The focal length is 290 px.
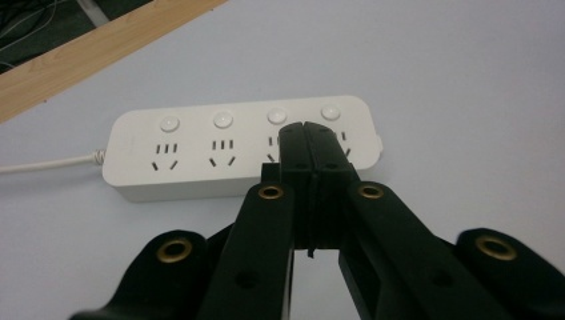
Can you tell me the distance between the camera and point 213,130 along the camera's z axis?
0.22 meters

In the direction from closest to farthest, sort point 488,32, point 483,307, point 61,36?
point 483,307
point 488,32
point 61,36

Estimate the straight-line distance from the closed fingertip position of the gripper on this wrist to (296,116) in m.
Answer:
0.12

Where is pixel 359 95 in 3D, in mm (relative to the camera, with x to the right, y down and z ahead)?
(74, -63, 279)

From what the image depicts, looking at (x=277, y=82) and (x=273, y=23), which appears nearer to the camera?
(x=277, y=82)

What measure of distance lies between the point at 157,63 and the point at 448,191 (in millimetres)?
302

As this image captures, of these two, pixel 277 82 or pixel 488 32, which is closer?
pixel 277 82

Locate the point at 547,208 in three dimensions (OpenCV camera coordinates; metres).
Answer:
(0.203, 0.037, 0.220)

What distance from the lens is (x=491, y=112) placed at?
0.27m

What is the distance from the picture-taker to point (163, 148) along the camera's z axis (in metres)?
0.22

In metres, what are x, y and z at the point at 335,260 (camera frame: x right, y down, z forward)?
(0.038, 0.072, 0.207)

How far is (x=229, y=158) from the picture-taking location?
0.692 feet

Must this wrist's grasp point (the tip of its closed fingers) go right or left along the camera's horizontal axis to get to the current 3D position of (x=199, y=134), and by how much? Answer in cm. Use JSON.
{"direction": "left", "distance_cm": 6.8}

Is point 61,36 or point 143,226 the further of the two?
point 61,36

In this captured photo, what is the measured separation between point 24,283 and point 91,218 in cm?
5.7

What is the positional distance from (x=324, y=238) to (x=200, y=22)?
324mm

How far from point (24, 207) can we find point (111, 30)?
24.1 centimetres

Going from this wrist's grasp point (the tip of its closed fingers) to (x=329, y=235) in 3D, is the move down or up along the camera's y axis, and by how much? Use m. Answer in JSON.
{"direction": "down", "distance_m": 0.029}

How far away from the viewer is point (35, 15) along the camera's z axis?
1487mm

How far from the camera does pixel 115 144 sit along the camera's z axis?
21.8cm

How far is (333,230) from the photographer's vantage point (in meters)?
0.09

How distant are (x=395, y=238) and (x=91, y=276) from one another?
0.22 metres

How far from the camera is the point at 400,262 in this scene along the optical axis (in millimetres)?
56

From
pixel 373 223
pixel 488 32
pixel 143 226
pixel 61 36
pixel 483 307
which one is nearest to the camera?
pixel 483 307

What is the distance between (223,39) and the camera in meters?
0.32

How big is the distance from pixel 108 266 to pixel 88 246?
0.02m

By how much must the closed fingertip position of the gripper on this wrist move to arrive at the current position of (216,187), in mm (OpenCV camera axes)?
(-54, 25, 106)
